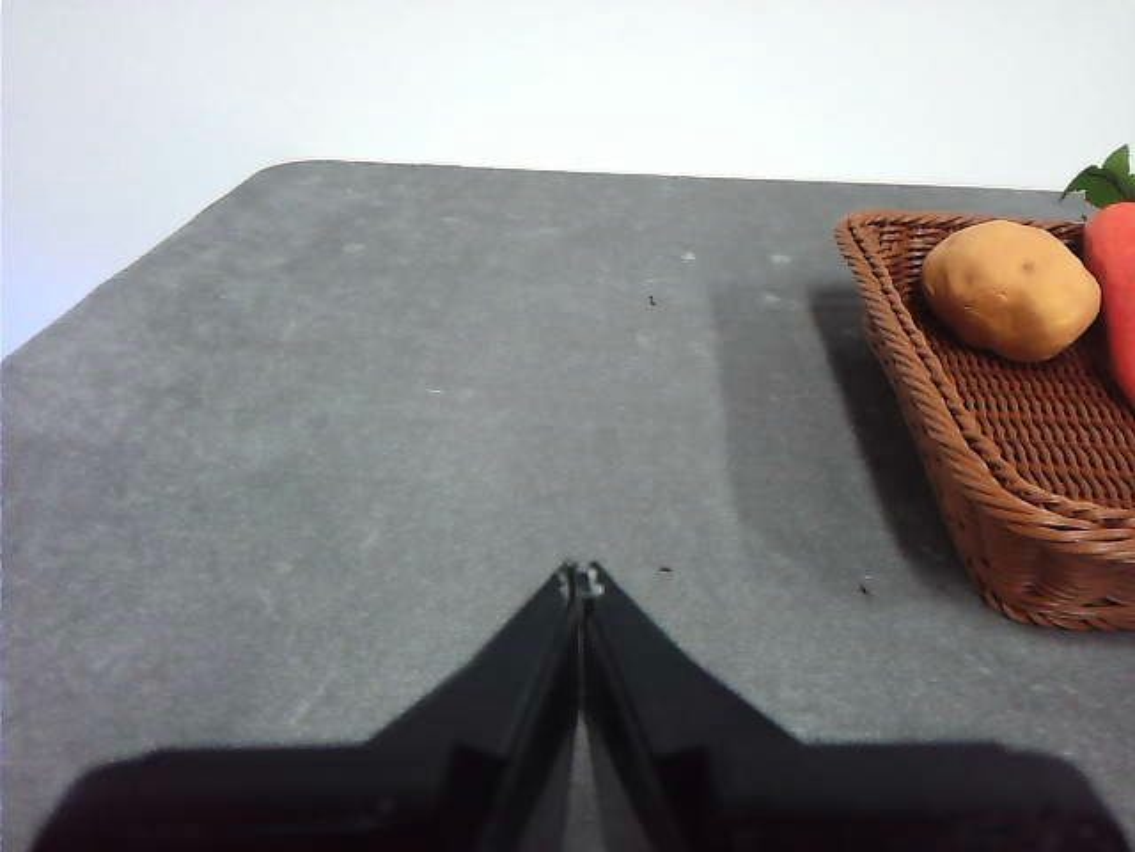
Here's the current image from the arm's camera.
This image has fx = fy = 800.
Operator: With axes x right, y down, z forward, give the vector in mm that goes from the camera to the potato.
Robot: (208, -69, 395)
